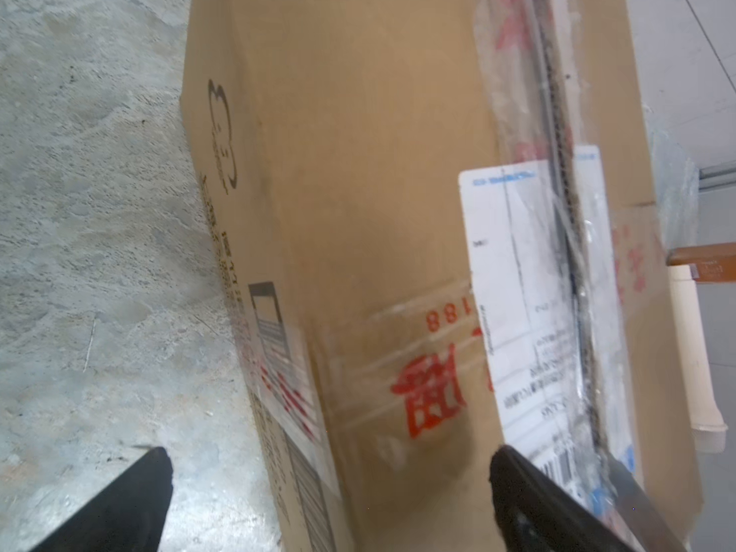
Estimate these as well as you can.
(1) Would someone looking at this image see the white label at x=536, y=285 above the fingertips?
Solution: yes
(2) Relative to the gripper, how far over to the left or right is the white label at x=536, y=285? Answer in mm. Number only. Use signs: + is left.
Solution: -72
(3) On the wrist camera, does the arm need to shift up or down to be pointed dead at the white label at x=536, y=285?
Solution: up
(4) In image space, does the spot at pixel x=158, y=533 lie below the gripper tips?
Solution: yes
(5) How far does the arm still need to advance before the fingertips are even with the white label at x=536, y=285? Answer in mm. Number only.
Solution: 37
